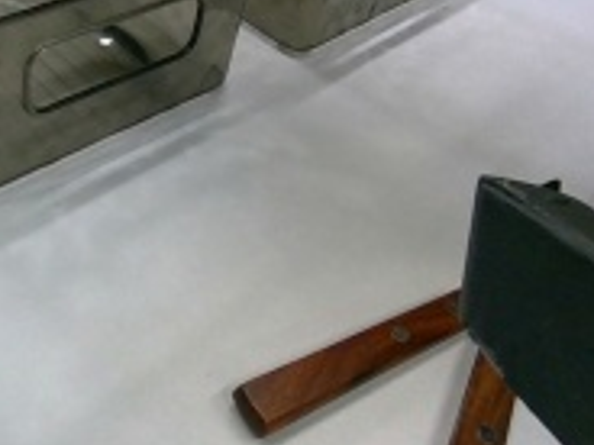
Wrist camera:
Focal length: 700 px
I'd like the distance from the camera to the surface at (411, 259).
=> ~28.7 cm
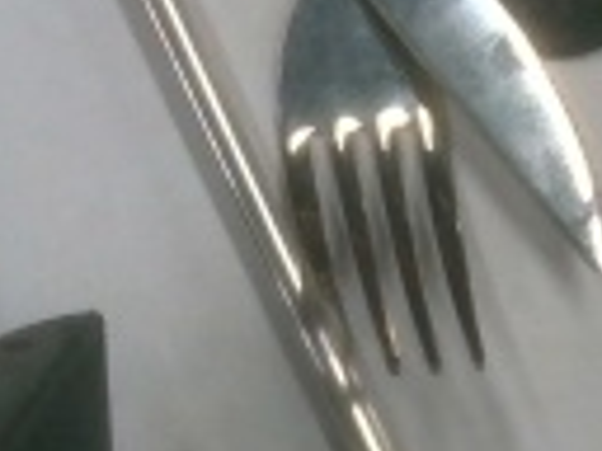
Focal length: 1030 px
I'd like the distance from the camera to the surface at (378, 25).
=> ~15.3 cm
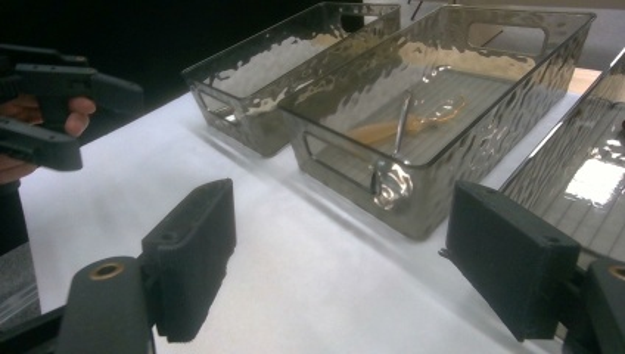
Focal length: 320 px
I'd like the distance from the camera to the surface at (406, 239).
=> ~24.5 cm
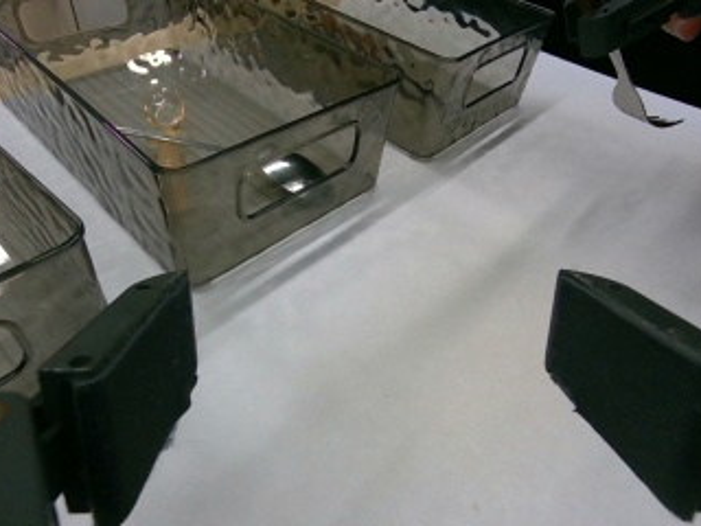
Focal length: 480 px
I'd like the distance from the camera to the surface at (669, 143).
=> ~41.3 cm
